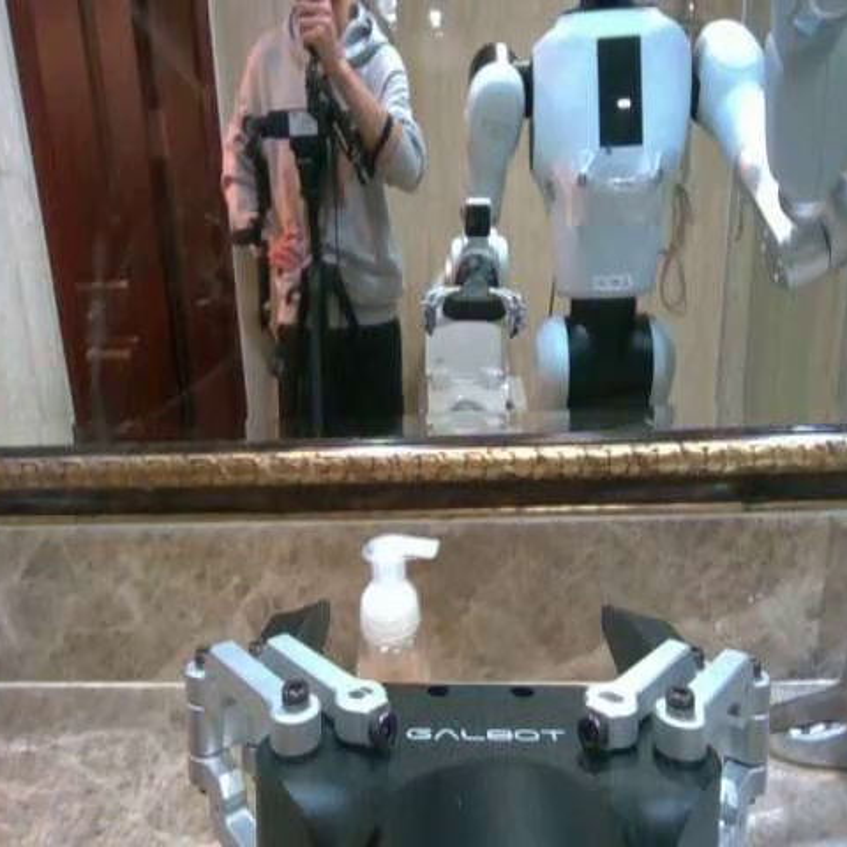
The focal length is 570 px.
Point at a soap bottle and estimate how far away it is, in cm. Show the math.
Position in the image: (392, 657)
Edge pixels: (360, 606), (418, 610)
Size in pixels = √((418 − 360)² + (610 − 606)²) = 58 px
Real size ≈ 3.3 cm
Depth = focal length × real size / size in pixels = 570 × 3.3 / 58 = 32.4 cm
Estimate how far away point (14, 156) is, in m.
0.819
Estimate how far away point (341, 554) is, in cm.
41.8
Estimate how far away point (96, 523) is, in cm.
42.3
